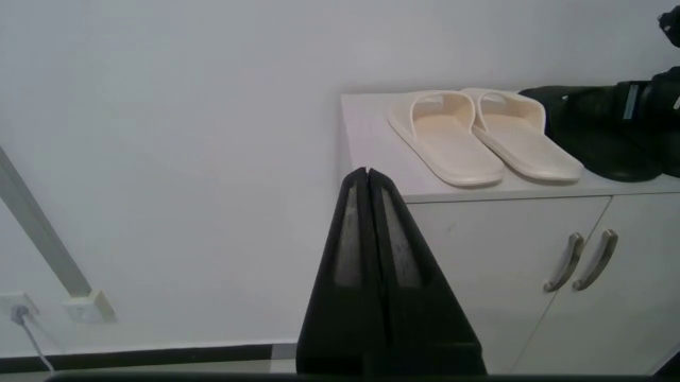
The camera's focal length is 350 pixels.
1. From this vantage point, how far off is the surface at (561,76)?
55.1 centimetres
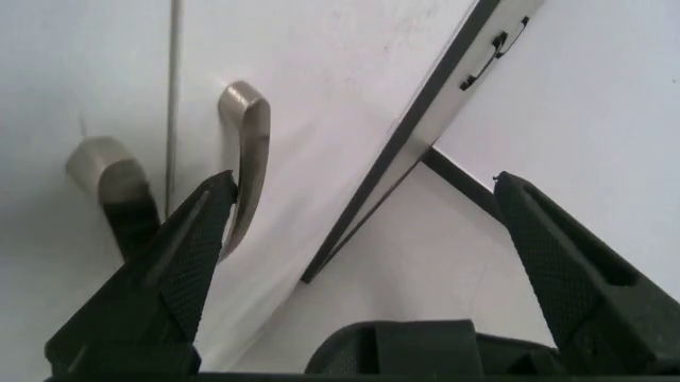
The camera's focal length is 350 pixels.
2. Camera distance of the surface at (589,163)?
106.0 centimetres
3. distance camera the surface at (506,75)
106.5 centimetres
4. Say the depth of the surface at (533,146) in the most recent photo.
114.9 centimetres
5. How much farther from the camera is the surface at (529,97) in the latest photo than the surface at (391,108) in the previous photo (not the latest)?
62.8 centimetres
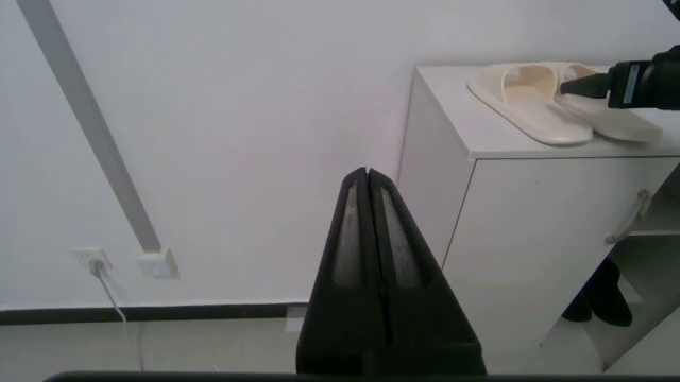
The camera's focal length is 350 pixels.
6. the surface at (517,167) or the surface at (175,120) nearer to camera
the surface at (517,167)
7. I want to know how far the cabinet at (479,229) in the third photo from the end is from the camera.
33.8 centimetres
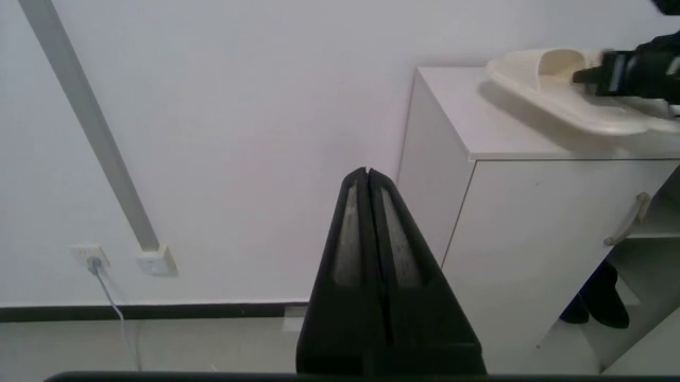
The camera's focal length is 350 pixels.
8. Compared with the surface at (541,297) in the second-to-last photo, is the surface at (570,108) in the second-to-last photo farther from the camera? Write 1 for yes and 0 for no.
0
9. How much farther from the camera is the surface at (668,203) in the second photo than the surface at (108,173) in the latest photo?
32.8 centimetres
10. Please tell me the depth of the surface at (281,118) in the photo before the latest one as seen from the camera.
61.4 centimetres
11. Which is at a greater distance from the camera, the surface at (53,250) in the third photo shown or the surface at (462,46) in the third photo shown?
the surface at (53,250) in the third photo shown
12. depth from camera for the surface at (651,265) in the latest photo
64.8 centimetres
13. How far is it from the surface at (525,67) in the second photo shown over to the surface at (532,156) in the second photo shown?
30.3 centimetres
